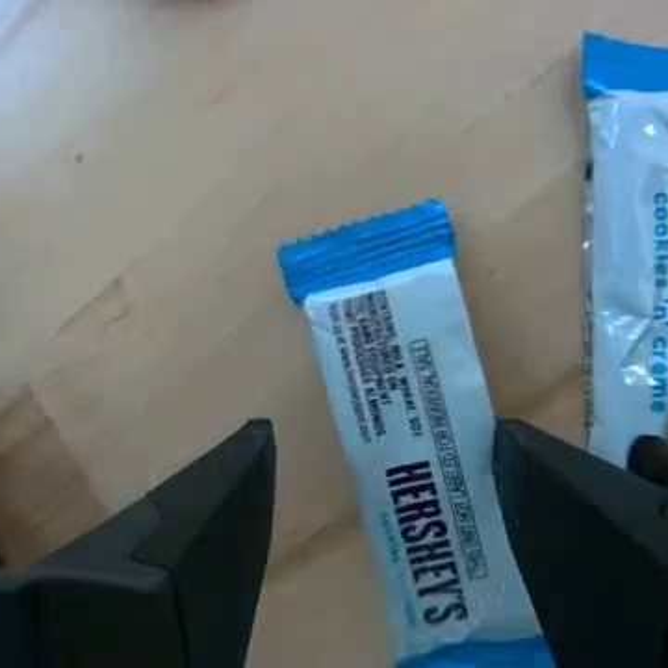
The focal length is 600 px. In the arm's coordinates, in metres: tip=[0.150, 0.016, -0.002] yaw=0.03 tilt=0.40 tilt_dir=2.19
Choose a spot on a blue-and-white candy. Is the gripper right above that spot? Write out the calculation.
Blue-and-white candy: at (399, 487)
Going straight down, the gripper lands at: (389, 442)
Offset right in the picture ≈ 0.002 m
Offset up in the picture ≈ -0.009 m
Picture right, in the arm's axes = (cos(yaw), sin(yaw)) = (cos(0.03), sin(0.03)) = (1.000, 0.030)
Picture up, in the arm's axes = (-sin(yaw), cos(yaw)) = (-0.030, 1.000)
Move = offset right * picture right + offset up * picture up = 0.002 * (1.000, 0.030) + (-0.009) * (-0.030, 1.000) = (0.002, -0.009) m
New position = tip + move = (0.150, 0.016) + (0.002, -0.009) = (0.152, 0.007) m
Length of the move = sqrt(0.002^2 + (-0.009)^2) = 0.009 m
Lined up (within 0.02 m)? 0.009 < 0.02, so yes
